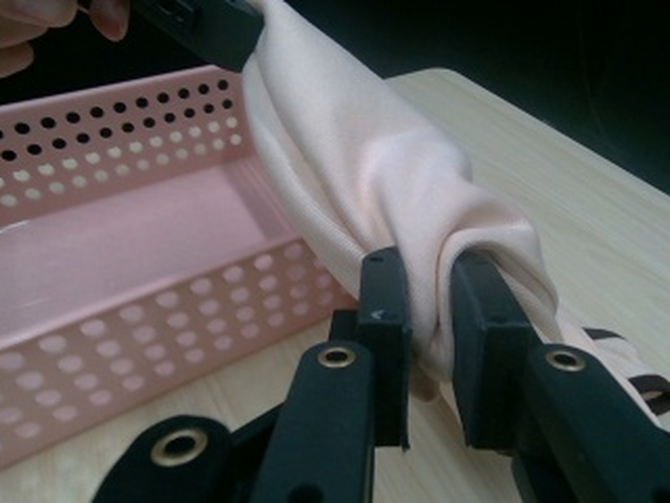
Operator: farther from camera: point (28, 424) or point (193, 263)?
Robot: point (193, 263)
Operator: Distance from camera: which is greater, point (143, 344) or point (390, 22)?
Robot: point (390, 22)
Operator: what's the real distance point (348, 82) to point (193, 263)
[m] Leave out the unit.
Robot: 0.210
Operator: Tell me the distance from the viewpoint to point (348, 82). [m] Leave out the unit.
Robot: 0.138
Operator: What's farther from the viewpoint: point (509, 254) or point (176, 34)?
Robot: point (176, 34)
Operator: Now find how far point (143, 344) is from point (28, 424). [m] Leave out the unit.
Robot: 0.060
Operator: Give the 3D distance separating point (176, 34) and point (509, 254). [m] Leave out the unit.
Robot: 0.134
